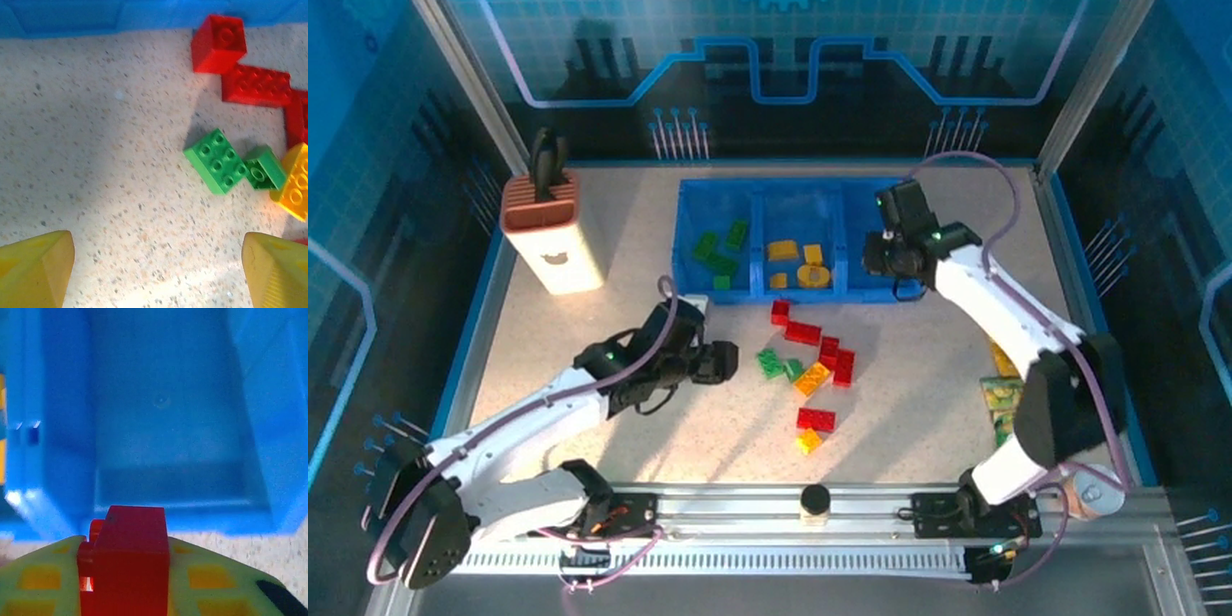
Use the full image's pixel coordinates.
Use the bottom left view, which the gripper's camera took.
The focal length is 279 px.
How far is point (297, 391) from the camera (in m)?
0.14
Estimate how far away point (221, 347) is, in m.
0.25
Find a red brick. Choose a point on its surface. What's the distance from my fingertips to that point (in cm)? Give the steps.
Where the fingertips would meet: pixel (123, 551), depth ~ 9.3 cm
Red brick: pixel (130, 545), depth ~ 7.0 cm
Forward = object depth - fingertip depth = 7.0 - 9.3 = -2.3 cm
Right of the fingertips ~ 0.1 cm
Down from the fingertips ~ -1.0 cm
Straight-line distance = sqrt(forward**2 + right**2 + down**2) = sqrt((-2.3)**2 + 0.1**2 + (-1.0)**2) = 2.5 cm
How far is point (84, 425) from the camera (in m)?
0.23
